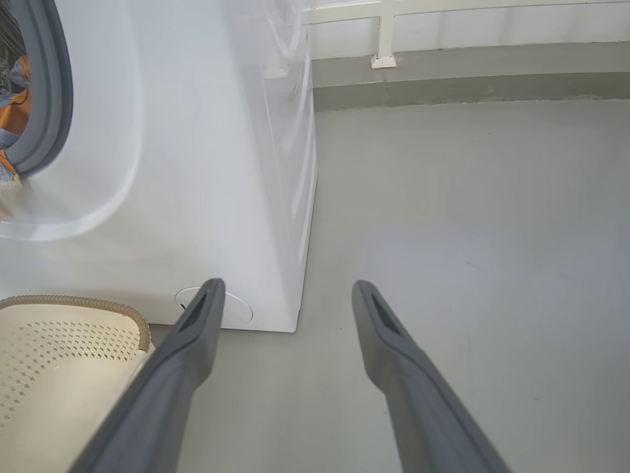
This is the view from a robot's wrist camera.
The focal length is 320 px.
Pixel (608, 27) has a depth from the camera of 95.0 cm.
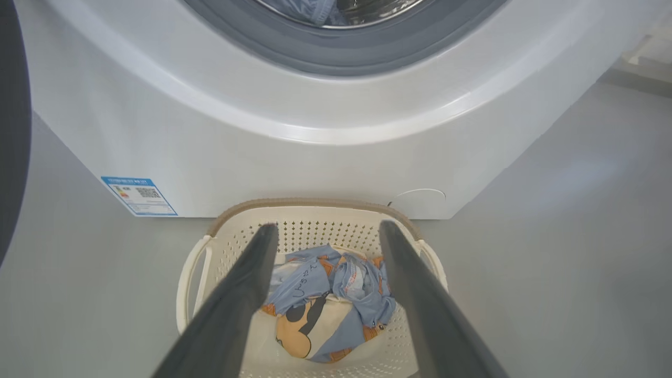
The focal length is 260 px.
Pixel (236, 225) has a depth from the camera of 35.1 cm.
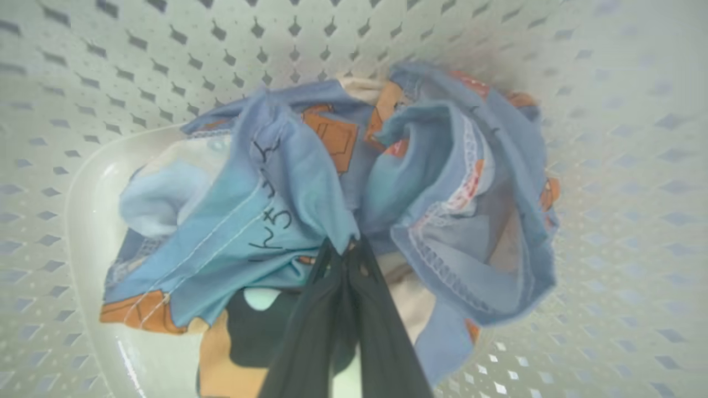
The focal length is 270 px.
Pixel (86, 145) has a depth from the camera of 10.8 cm.
